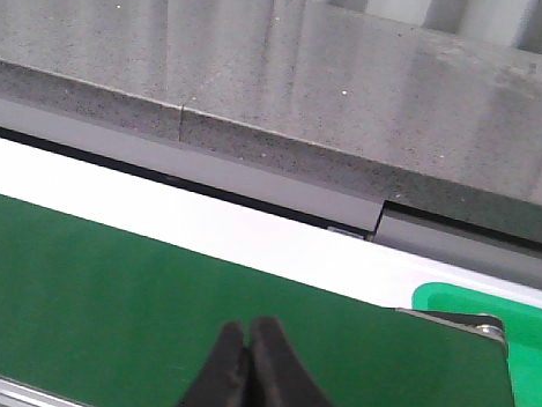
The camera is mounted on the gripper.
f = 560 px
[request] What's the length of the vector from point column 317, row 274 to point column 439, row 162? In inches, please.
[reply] 6.1
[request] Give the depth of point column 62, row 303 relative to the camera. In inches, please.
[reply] 13.2
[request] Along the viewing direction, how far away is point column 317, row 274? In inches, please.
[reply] 19.6
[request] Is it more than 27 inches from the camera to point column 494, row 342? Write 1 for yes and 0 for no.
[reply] 0
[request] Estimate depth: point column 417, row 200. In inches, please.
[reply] 20.5
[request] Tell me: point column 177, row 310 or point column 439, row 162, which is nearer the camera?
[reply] point column 177, row 310
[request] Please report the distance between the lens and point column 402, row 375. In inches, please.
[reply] 13.3
